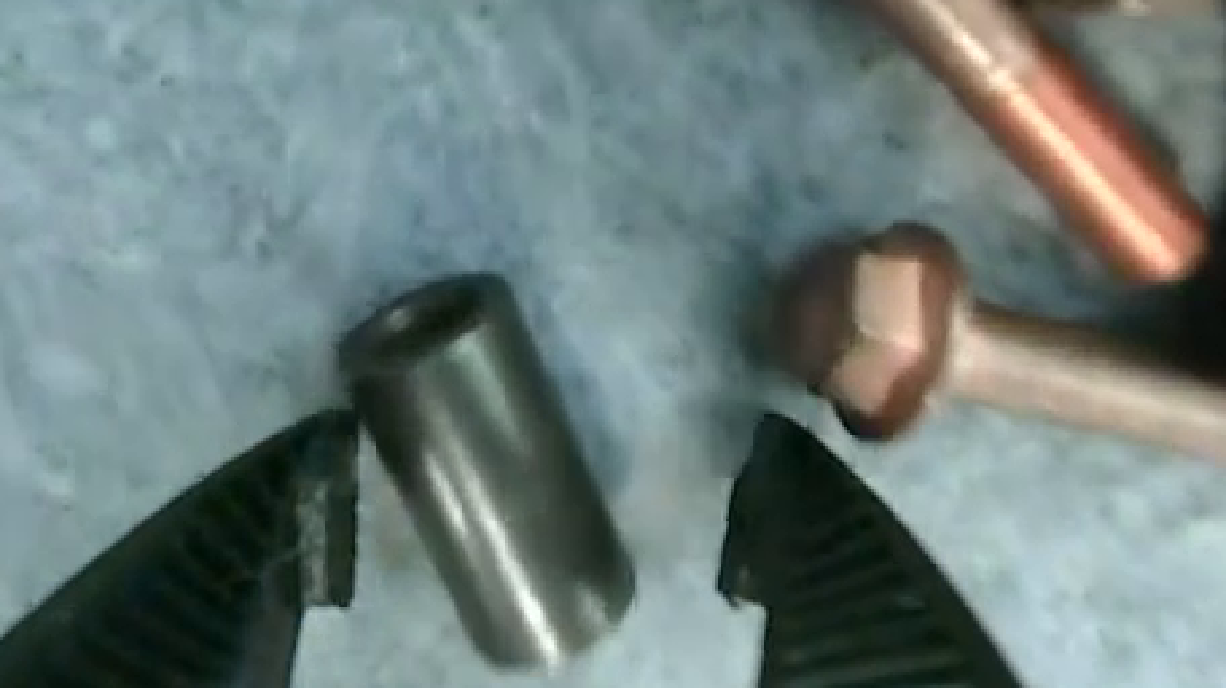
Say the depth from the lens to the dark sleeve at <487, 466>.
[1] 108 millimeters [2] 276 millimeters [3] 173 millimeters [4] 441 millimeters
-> 1
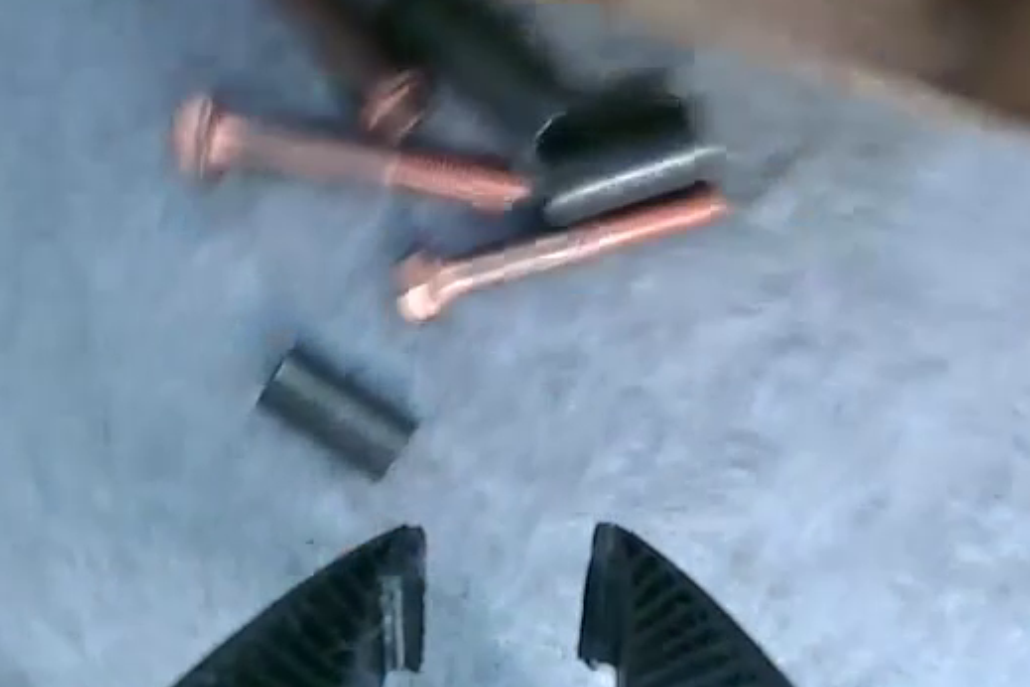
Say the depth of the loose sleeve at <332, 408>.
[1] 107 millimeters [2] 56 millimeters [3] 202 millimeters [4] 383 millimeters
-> 3
